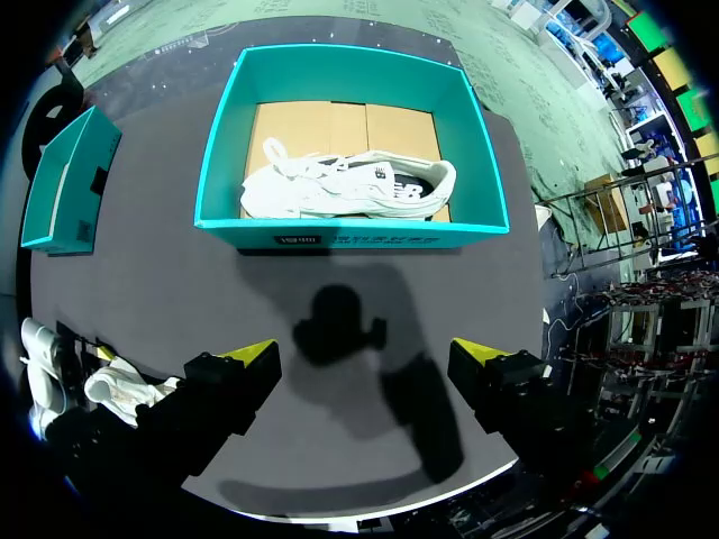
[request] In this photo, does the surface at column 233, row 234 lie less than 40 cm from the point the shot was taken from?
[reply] yep
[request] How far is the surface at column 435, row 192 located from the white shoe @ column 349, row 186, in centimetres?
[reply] 10.6 cm
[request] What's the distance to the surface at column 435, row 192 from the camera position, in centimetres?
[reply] 28.1 cm
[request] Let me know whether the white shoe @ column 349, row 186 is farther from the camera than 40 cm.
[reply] nope
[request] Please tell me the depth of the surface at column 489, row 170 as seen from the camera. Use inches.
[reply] 11.3 in
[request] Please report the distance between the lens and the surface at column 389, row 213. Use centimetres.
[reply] 29.3 cm
